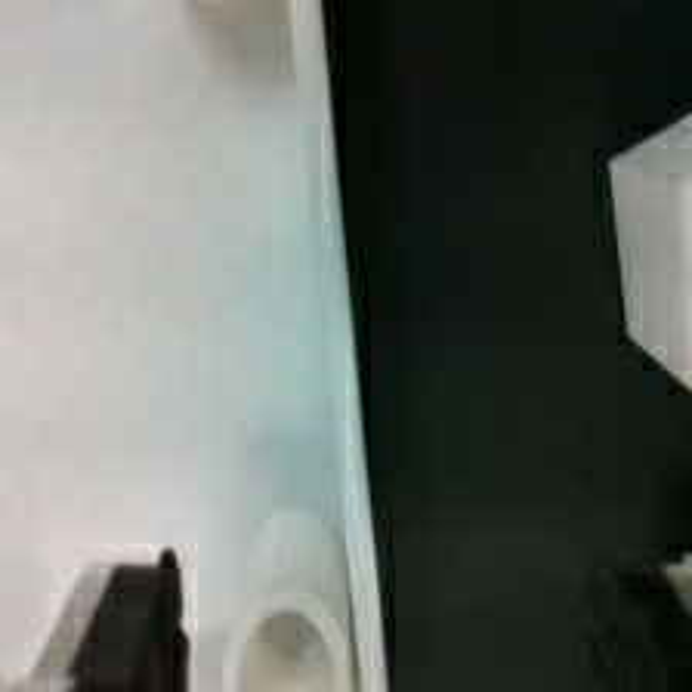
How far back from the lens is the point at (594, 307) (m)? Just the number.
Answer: 0.144
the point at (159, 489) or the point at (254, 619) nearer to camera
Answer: point at (254, 619)
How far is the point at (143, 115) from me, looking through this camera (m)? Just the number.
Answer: 0.129
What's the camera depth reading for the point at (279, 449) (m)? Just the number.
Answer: 0.146
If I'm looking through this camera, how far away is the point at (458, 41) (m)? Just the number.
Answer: 0.131
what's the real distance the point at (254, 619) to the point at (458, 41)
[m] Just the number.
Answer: 0.102
